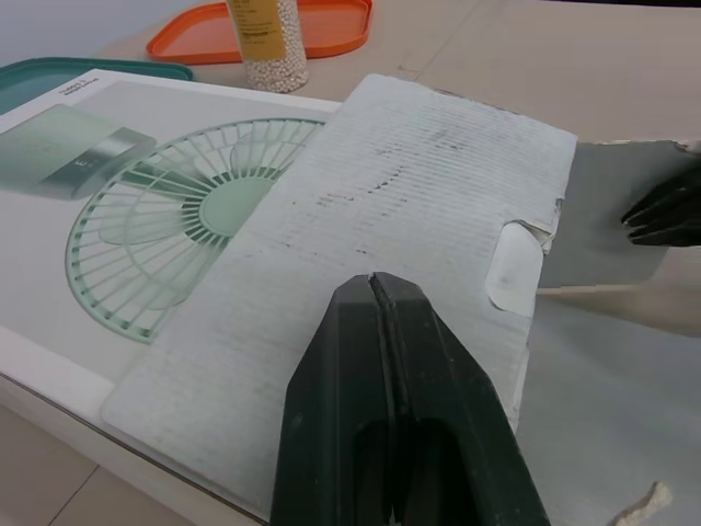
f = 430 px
Q: is point (50, 315) nearer to camera compared to point (187, 436)
Answer yes or no.
A: no
Q: how far away is point (168, 345) from the camera in this shot
(Unit: mm) Just the number.
A: 103
Q: Between point (196, 425) and point (414, 220), which is further from where the shot was taken?
A: point (414, 220)
Q: How far is point (188, 273) from me, looking through this camera? (Unit: mm) Just the number.
A: 125
Q: Is the camera more than 50 mm away from point (329, 230)? Answer yes or no.
A: yes
Q: So how far is point (188, 273) from point (168, 345)? (Unit: mm) Just the number.
A: 28
